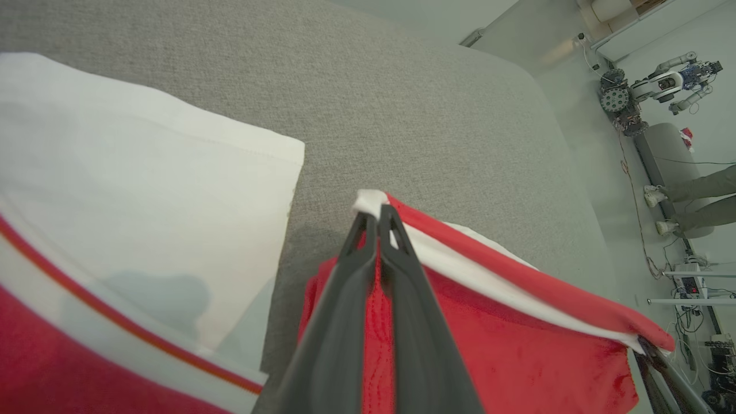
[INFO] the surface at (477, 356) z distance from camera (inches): 7.5
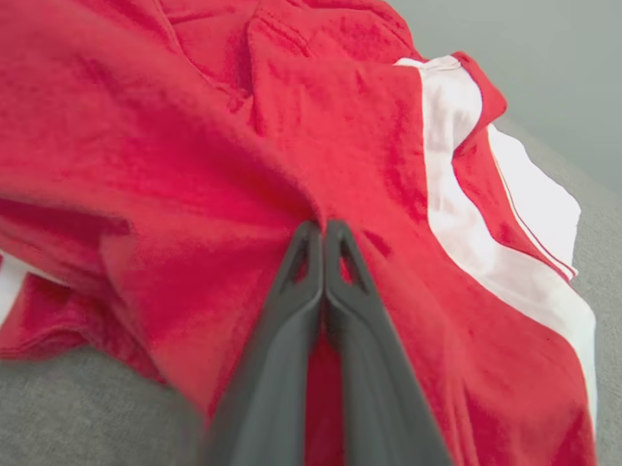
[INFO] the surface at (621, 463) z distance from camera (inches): 8.2
